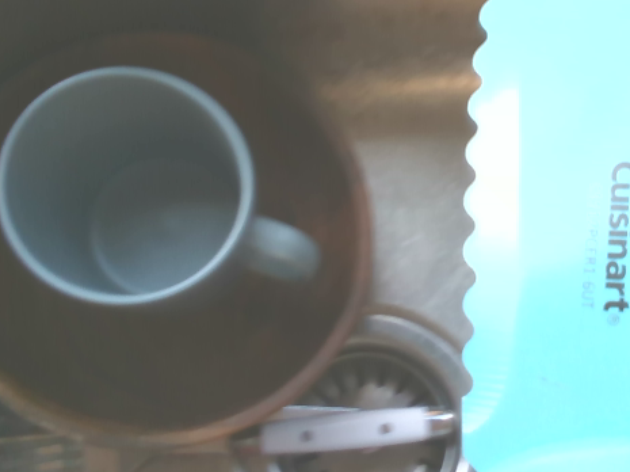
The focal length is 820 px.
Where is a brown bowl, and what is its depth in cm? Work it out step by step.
Pixel: (176, 379)
Edge pixels: (171, 34), (171, 445)
Span in pixels = 445 - 34 = 411 px
Actual span ~ 16.7 cm
Depth = focal length * actual span / span in pixels = 820 * 16.7 / 411 = 33.3 cm
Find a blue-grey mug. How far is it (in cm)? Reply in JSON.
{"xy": [128, 187], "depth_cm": 35.8}
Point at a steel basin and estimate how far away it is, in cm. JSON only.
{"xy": [405, 174], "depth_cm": 40.1}
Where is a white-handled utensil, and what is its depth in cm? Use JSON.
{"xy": [357, 430], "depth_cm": 36.2}
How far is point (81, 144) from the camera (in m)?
0.328
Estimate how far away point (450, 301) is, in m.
0.386
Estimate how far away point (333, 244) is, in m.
0.356
